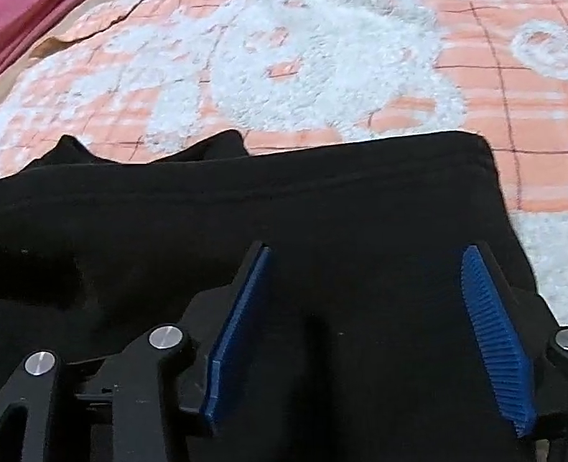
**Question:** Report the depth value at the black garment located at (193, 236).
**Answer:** Approximately 18.2 centimeters

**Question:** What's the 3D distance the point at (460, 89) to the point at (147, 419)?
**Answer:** Approximately 24.7 centimeters

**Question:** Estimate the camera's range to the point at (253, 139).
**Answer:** Approximately 27.0 centimeters

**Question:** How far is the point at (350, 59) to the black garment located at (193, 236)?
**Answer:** Approximately 18.0 centimeters

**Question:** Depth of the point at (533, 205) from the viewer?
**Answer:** Approximately 18.3 centimeters

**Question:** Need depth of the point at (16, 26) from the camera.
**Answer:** Approximately 56.8 centimeters

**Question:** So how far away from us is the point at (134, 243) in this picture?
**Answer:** Approximately 18.2 centimeters

